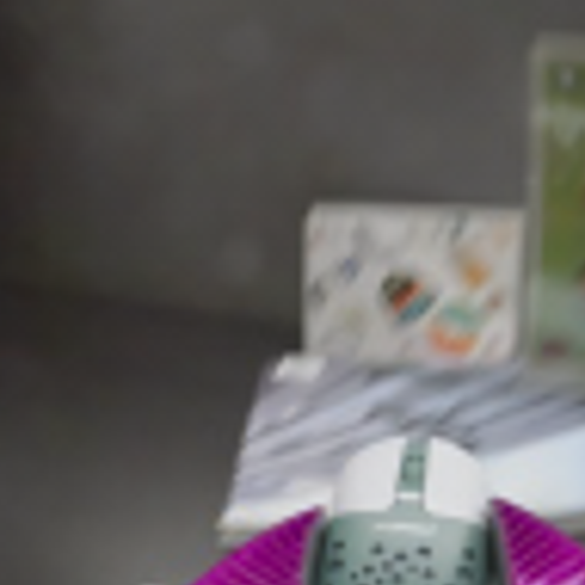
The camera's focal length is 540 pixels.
Do you think the spot at pixel 237,341 or the spot at pixel 421,144 is closer to the camera?
(A) the spot at pixel 237,341
(B) the spot at pixel 421,144
Answer:
B
What depth does the camera see the spot at pixel 64,489 at?
(A) 8.8 cm
(B) 18.4 cm
(C) 79.9 cm
(D) 38.4 cm
Answer:
D
If I'm looking through this camera, how far away is the spot at pixel 489,267?
(A) 30.1 cm
(B) 50.0 cm
Answer:
B
Need depth of the spot at pixel 126,354 from the camera.
(A) 157.9 cm
(B) 58.7 cm
(C) 96.3 cm
(D) 258.8 cm
Answer:
B
Say the depth of the spot at pixel 255,230.
(A) 61.5 cm
(B) 41.3 cm
(C) 91.5 cm
(D) 27.7 cm
Answer:
A
So how far away from us is the spot at pixel 249,415 in this picture?
(A) 21.5 cm
(B) 47.3 cm
Answer:
B
